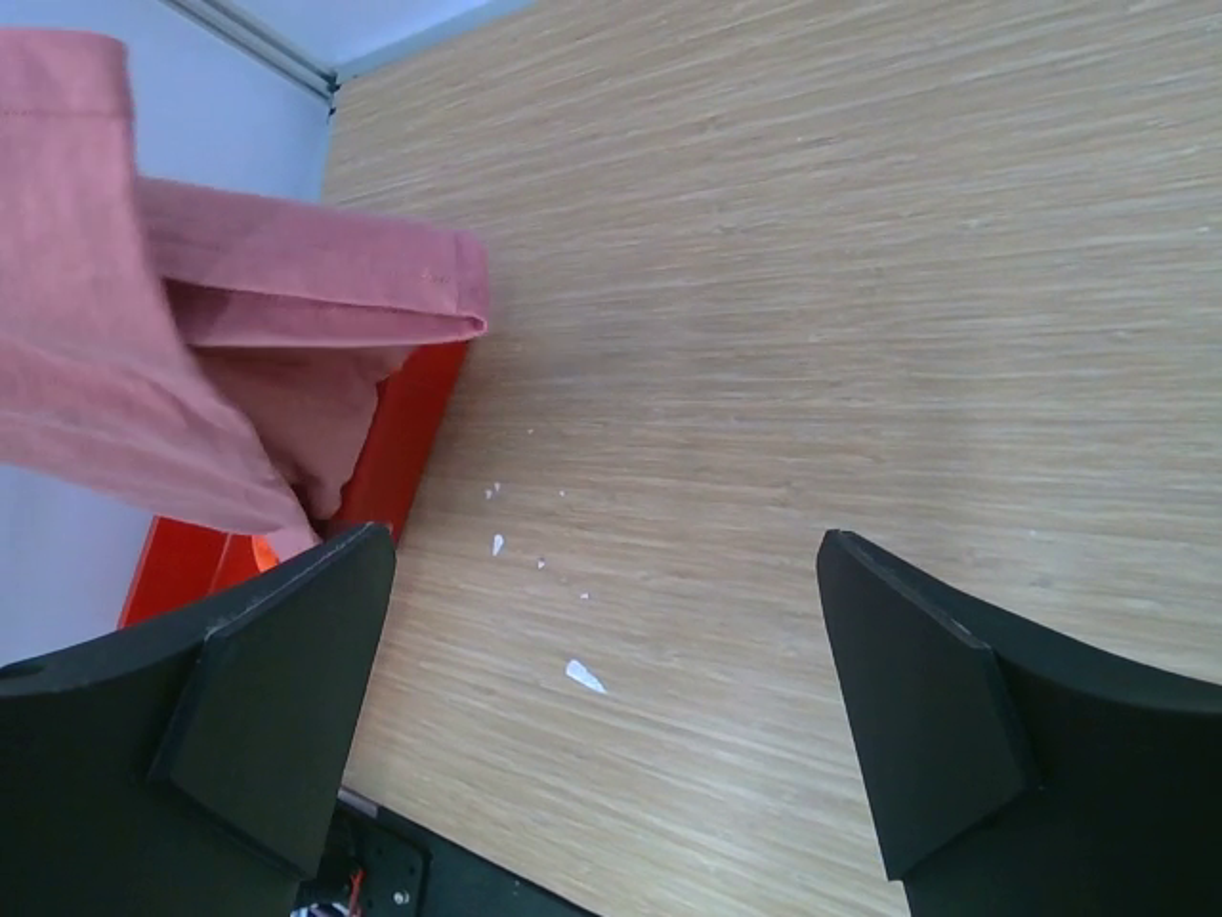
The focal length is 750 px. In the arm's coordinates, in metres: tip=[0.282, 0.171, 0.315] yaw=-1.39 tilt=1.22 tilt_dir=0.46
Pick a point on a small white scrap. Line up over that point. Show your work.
Small white scrap: pixel (575, 669)
Going straight down, the gripper lands at: (950, 611)
Error right in the image: about -0.245 m
Error up in the image: about -0.034 m
Image right, in the arm's axes = (cos(yaw), sin(yaw)) = (cos(-1.39), sin(-1.39)) = (0.180, -0.984)
Image up, in the arm's axes = (-sin(yaw), cos(yaw)) = (0.984, 0.180)
Move = error right * image right + error up * image up = -0.245 * (0.180, -0.984) + (-0.034) * (0.984, 0.180) = (-0.078, 0.235) m
New position = tip + move = (0.282, 0.171) + (-0.078, 0.235) = (0.204, 0.406) m
Distance to move = sqrt((-0.078)^2 + 0.235^2) = 0.248 m
Already lined up (within 0.02 m)? 0.248 >= 0.02, so no
